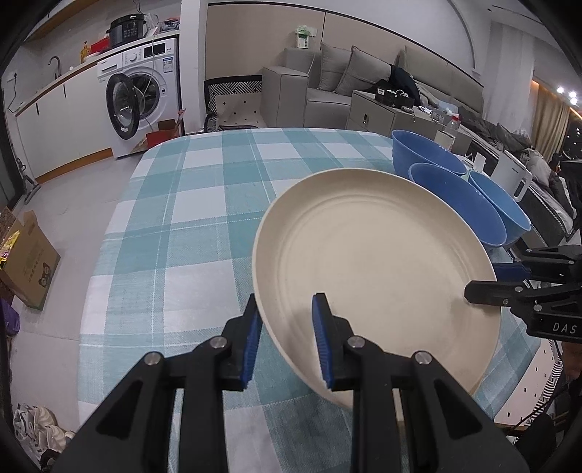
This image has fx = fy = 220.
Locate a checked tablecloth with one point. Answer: (189, 225)
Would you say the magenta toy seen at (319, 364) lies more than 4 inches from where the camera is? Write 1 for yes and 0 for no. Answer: Magenta toy not visible.
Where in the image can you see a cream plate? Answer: (375, 261)
